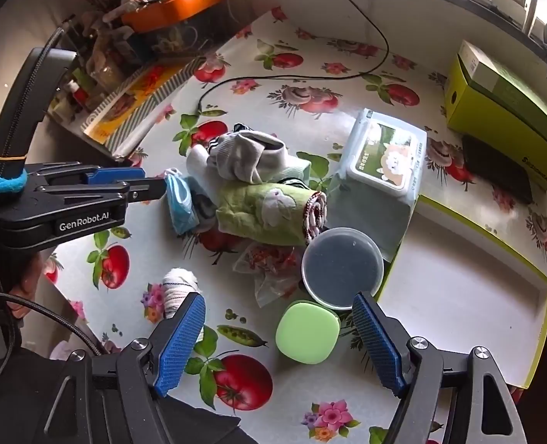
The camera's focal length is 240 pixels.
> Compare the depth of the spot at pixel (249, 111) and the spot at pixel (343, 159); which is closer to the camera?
the spot at pixel (343, 159)
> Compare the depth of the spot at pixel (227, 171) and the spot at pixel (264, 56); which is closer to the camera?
the spot at pixel (227, 171)
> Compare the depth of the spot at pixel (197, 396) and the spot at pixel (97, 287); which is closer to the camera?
the spot at pixel (197, 396)
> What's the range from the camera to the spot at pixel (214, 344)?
234 mm
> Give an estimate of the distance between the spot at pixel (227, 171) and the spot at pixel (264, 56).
366 mm
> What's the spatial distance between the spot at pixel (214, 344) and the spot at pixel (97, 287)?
221 mm
